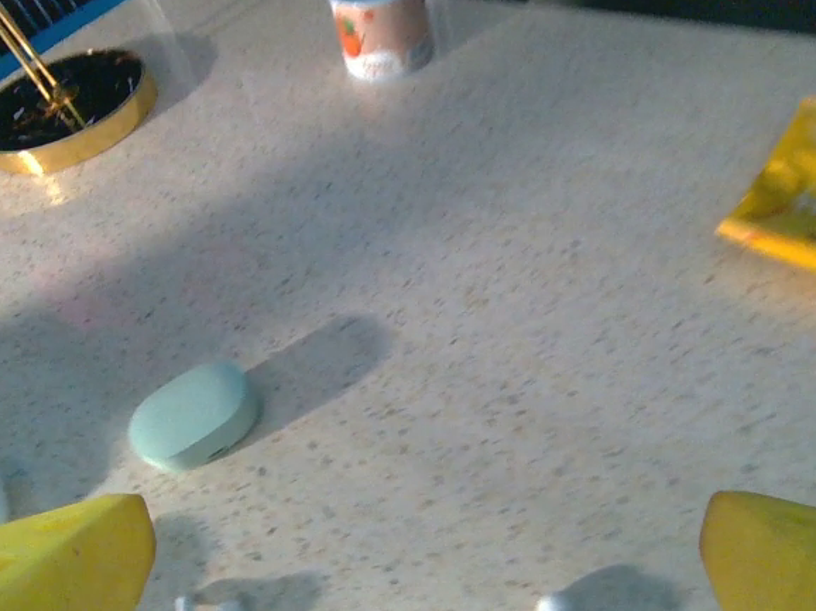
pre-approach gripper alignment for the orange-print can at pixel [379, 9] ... left: 3.1 cm / up: 9.7 cm
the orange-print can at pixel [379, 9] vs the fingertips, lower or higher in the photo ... higher
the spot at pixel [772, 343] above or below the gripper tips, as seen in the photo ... above
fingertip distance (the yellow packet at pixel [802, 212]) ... 29.1 cm
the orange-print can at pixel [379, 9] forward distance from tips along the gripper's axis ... 39.2 cm
